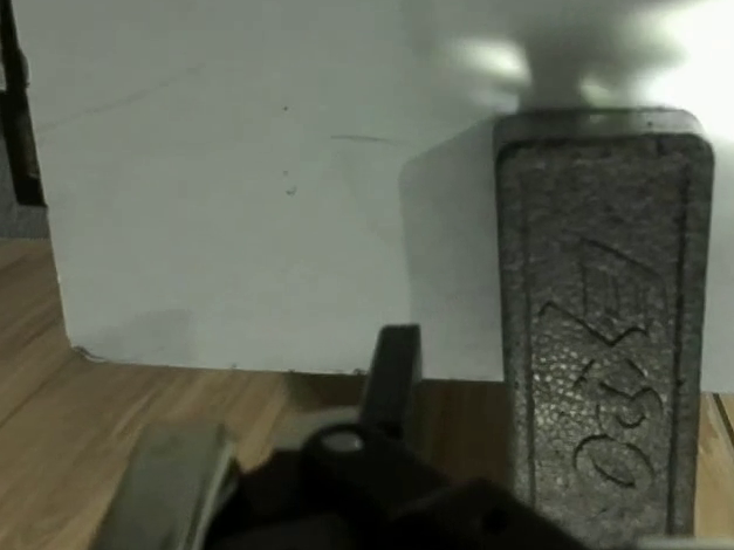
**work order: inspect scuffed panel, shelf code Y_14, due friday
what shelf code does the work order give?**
shelf code Y_14

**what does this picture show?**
a dark grey oblong block with markings pressed into its top, next to a scuffed white panel over a wood-look surface, with blurry gripper parts at the bottom.

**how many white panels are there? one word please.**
one

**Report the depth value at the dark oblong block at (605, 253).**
193 millimeters.

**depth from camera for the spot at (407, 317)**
242 millimeters.

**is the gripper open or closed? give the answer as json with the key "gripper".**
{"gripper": "open"}

